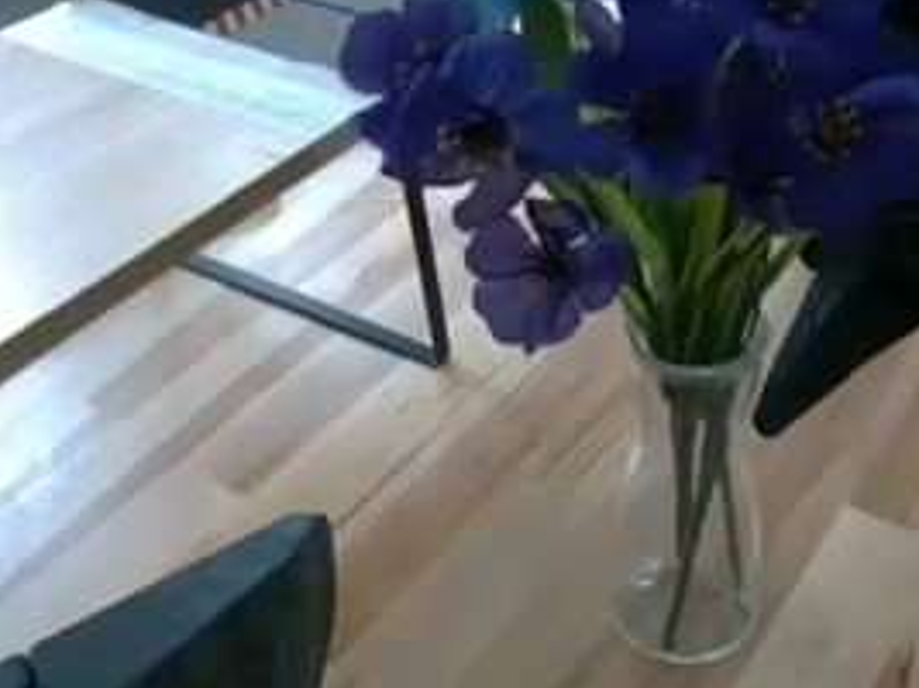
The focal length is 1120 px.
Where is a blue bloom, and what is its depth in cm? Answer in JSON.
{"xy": [552, 273], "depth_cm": 28.7}
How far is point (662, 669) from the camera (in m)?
0.419
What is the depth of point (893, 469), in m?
0.494
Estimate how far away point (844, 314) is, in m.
0.367
